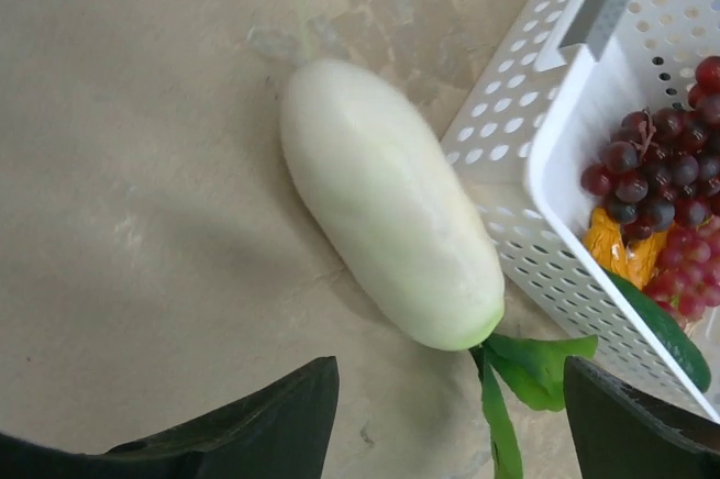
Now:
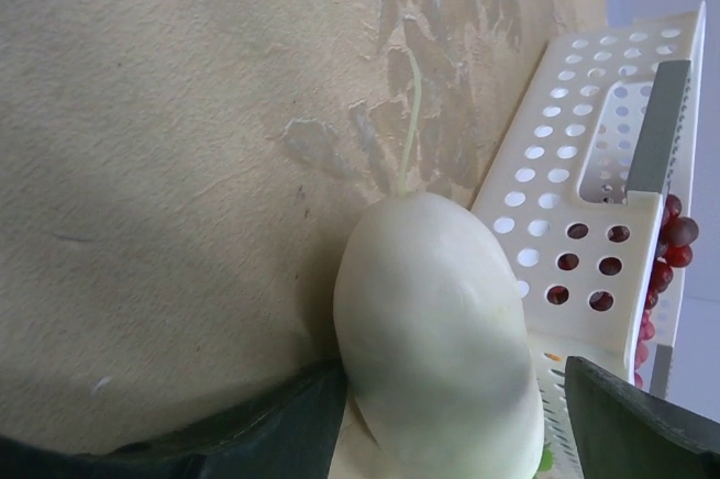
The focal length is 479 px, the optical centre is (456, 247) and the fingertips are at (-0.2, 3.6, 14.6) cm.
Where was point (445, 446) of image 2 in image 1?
[379, 260]
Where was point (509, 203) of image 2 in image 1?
[488, 92]
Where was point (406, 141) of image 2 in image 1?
[373, 44]
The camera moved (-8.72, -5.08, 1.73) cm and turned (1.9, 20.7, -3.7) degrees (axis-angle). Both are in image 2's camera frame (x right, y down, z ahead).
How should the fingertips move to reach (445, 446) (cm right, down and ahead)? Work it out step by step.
In image 1: (379, 260)
Lens distortion: small
With the camera's turn undone = (379, 260) rotated by (-1.9, -20.7, 3.7) degrees = (180, 267)
Shift in x = 180 - 445 = -265 px
Pixels from centre = 180 - 456 = -276 px
Depth = (focal length × move right - pixels from centre × move ahead) / shift = (479 × (-8.72) - (-276) × 1.73) / (-265) = (-4176.88 - (-477.48)) / (-265) = -3699.4 / (-265) = 14.0 cm
Right of the camera = (x - centre x) × depth / focal length = (445 - 456) × 14.0 / 479 = -0.3 cm
Down from the camera = (y - centre y) × depth / focal length = (446 - 247) × 14.0 / 479 = 5.8 cm
From the fingertips = (right, down, depth) - fingertips = (-0.3, 5.8, 14.0) - (-0.2, 3.6, 14.6) = (-0.1, 2.2, -0.6) cm
Between the fingers? maybe
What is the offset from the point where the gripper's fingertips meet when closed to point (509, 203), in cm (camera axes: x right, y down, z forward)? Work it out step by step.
In image 1: (488, 92)
Lens distortion: small
With the camera's turn undone = (488, 92) rotated by (-1.9, -20.7, 3.7) degrees = (321, 101)
Shift in x = 321 - 509 = -188 px
Pixels from centre = 321 - 456 = -135 px
Depth = (focal length × move right - pixels from centre × move ahead) / shift = (479 × (-8.72) - (-135) × 1.73) / (-188) = (-4176.88 - (-233.55)) / (-188) = -3943.33 / (-188) = 21.0 cm
Right of the camera = (x - centre x) × depth / focal length = (509 - 456) × 21.0 / 479 = 2.3 cm
Down from the camera = (y - centre y) × depth / focal length = (203 - 247) × 21.0 / 479 = -1.9 cm
From the fingertips = (right, down, depth) - fingertips = (2.3, -1.9, 21.0) - (-0.2, 3.6, 14.6) = (2.5, -5.5, 6.4) cm
Between the fingers? no
